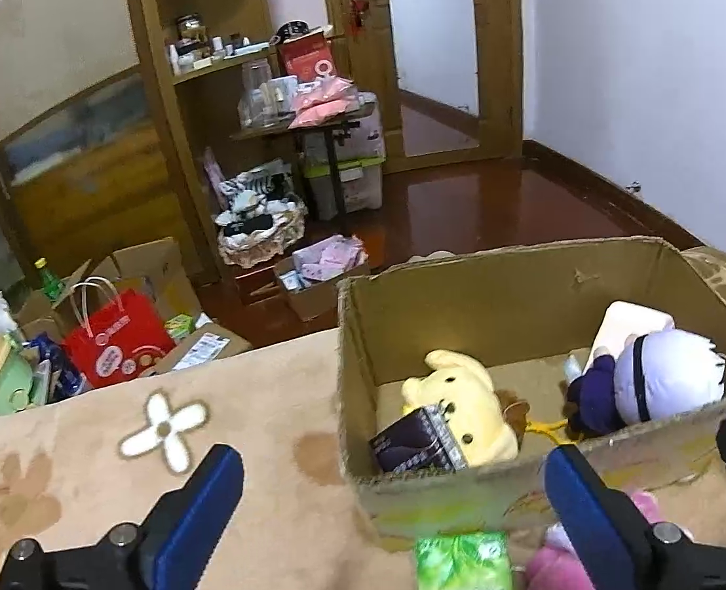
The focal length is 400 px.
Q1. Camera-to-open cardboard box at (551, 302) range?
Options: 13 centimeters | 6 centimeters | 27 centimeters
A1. 27 centimeters

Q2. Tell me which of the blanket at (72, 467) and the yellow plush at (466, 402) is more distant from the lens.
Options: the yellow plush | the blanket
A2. the blanket

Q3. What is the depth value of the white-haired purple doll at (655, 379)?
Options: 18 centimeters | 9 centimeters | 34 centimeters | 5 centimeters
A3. 18 centimeters

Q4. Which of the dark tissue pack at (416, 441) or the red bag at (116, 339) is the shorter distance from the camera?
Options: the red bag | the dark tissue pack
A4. the dark tissue pack

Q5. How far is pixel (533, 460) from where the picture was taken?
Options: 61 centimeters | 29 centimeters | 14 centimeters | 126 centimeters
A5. 14 centimeters

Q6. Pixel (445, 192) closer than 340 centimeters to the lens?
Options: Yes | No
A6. Yes

